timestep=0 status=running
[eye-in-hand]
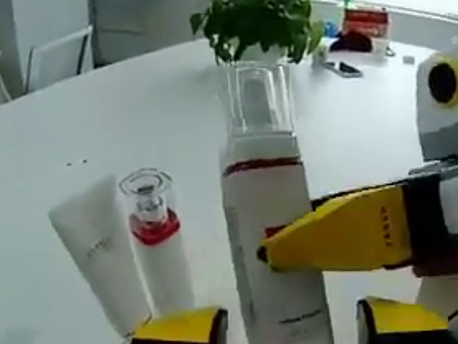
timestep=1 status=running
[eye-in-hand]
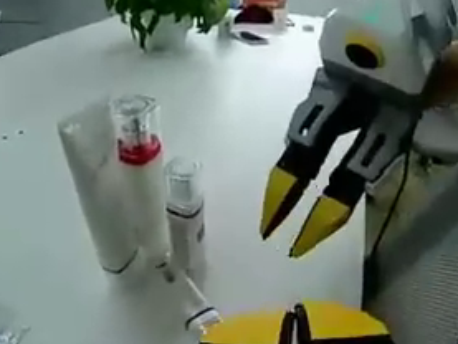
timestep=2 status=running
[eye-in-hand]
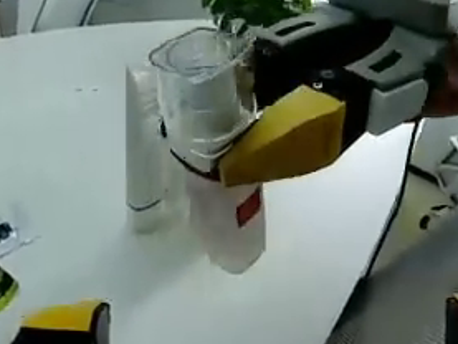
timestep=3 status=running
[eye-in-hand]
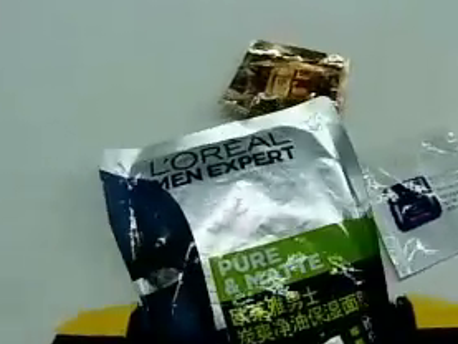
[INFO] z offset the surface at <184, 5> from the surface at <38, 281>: 12.0 centimetres
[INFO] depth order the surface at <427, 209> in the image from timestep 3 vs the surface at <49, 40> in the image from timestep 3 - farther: the surface at <49, 40> in the image from timestep 3
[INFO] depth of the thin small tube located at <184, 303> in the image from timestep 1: 32.1 centimetres
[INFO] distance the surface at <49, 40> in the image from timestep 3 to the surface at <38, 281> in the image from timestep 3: 21.4 centimetres
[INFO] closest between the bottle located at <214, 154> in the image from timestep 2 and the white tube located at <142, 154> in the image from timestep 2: the bottle
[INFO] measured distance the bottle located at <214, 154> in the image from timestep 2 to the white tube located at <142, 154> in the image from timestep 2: 23.1 centimetres
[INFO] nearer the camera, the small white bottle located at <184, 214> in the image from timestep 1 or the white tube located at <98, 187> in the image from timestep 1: the white tube
